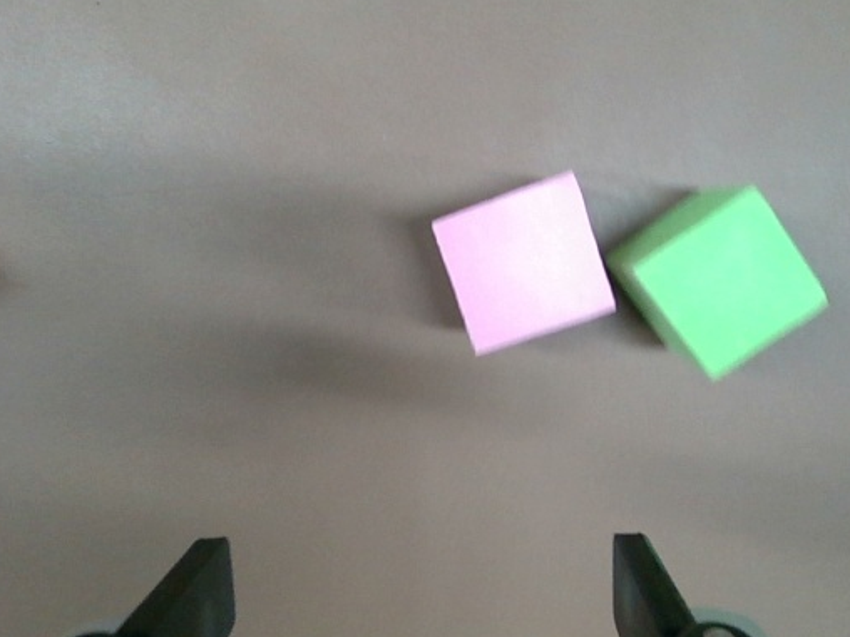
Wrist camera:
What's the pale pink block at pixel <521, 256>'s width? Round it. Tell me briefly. 6 centimetres, roughly.
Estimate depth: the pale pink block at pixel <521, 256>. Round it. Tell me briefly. Roughly 27 centimetres.
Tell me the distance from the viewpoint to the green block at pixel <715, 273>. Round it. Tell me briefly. Approximately 27 centimetres.
